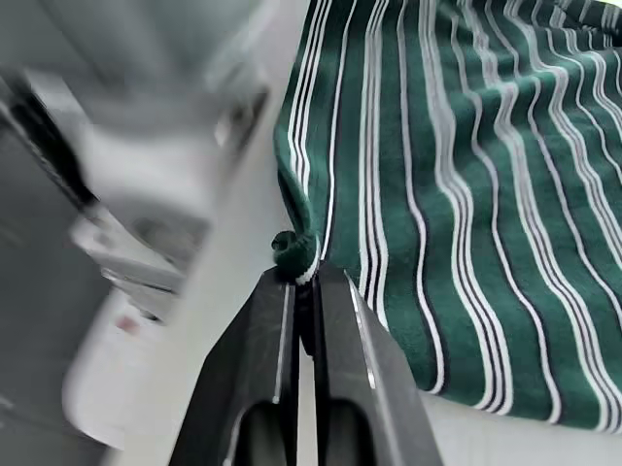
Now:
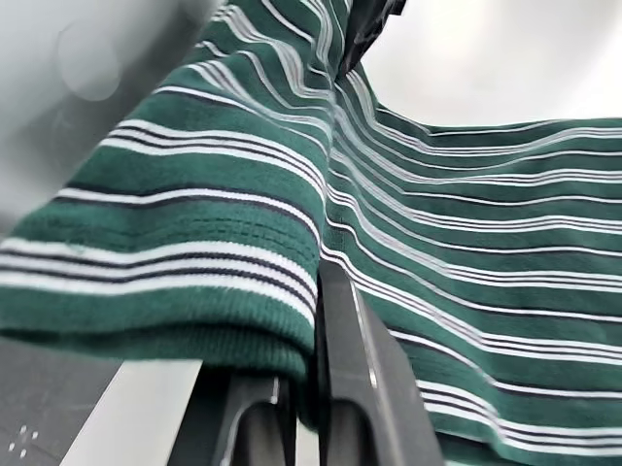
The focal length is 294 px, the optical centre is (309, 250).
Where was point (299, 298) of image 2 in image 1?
moved
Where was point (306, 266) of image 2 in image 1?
moved
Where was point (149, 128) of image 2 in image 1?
moved
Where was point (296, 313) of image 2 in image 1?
moved
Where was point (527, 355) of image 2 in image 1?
out of view
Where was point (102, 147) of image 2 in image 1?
moved
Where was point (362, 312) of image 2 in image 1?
on the gripper
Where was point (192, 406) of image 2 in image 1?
on the gripper
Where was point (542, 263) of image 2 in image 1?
out of view
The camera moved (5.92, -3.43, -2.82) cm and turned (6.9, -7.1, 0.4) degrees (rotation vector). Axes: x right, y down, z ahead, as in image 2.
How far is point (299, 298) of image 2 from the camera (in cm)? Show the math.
Match in image 1: it moved, so can't triangulate
Estimated depth ≈ 6.1 cm
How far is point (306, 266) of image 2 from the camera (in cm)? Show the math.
Match in image 1: it moved, so can't triangulate
Estimated depth ≈ 6.5 cm
